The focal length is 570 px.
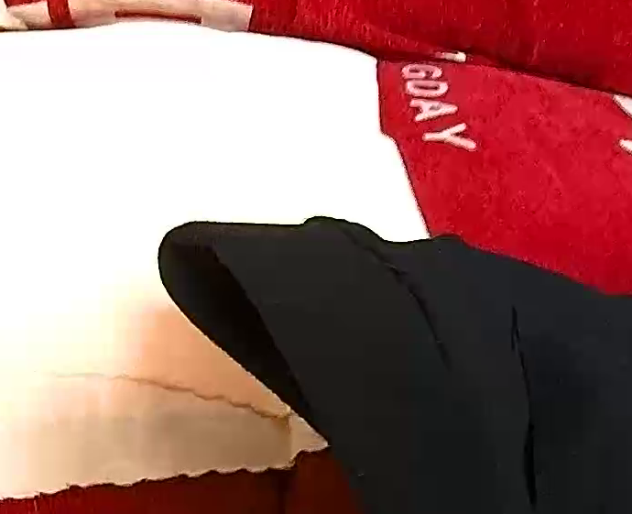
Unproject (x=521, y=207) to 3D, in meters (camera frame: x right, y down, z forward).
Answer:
(0.123, -0.034, 0.332)

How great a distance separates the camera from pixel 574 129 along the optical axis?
41.6cm

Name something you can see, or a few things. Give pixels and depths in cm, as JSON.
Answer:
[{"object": "black pants", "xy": [557, 428], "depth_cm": 19.2}, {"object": "sofa seat", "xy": [9, 263], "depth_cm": 26.6}]

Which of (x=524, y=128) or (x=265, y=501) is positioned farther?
(x=524, y=128)

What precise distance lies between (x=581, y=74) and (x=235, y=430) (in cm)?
44.0

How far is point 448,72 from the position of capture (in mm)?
456

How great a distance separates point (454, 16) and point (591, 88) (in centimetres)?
15.6

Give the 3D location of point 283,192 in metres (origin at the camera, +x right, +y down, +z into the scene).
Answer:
(-0.019, -0.036, 0.317)

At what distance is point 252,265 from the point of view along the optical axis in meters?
0.146

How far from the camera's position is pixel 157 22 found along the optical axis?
432 millimetres

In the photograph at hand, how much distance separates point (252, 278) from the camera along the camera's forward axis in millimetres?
143

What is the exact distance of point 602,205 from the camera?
34.6 cm

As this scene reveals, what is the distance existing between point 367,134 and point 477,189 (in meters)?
0.081

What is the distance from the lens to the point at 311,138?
0.353 metres

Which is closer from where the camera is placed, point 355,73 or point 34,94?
point 34,94

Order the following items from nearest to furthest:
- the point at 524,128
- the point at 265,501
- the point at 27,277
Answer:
1. the point at 265,501
2. the point at 27,277
3. the point at 524,128

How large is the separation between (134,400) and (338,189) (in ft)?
0.531

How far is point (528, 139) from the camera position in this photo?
1.282 ft
